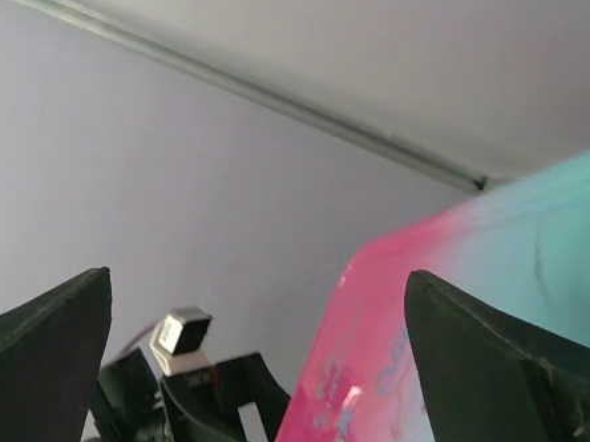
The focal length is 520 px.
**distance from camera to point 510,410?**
8.8 centimetres.

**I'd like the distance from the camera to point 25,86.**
70.2 centimetres.

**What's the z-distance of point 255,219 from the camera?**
73.6 centimetres.

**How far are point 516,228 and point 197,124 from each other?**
58.3 centimetres.

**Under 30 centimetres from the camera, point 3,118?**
No.

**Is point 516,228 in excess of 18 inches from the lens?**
No.

